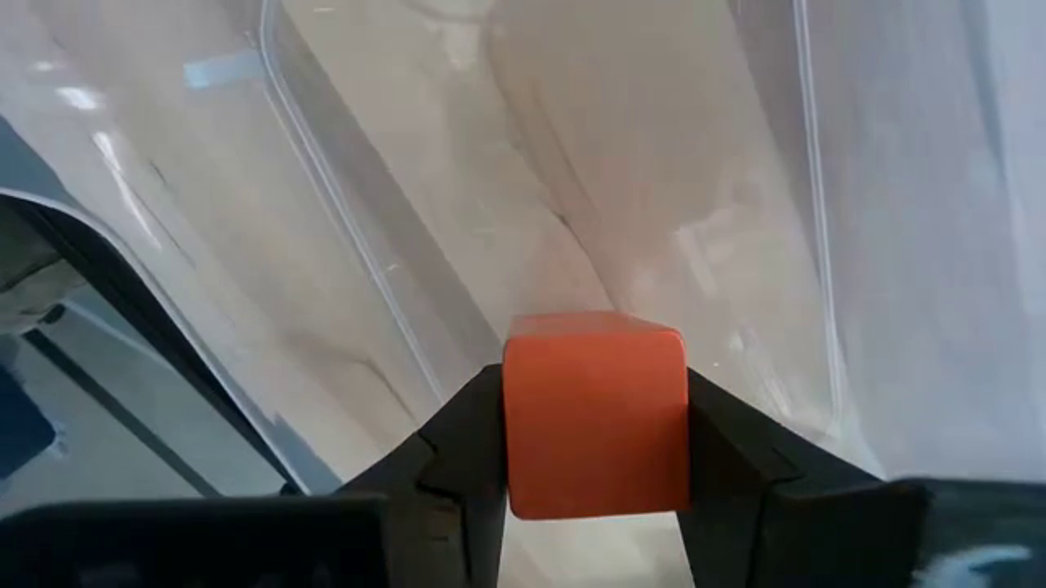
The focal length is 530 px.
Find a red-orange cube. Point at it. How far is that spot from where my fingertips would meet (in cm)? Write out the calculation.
Where the fingertips would meet: at (584, 387), depth: about 10.9 cm
Red-orange cube: at (595, 418), depth: about 8.5 cm
Ahead = object depth - fingertip depth = 8.5 - 10.9 = -2.4 cm
Right of the fingertips: about -0.1 cm
Down from the fingertips: about 0.1 cm
Distance = sqrt(ahead^2 + right^2 + down^2) = sqrt((-2.4)^2 + (-0.1)^2 + 0.1^2) = 2.4 cm
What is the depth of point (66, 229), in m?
0.163
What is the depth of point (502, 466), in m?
0.089
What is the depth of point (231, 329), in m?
0.177
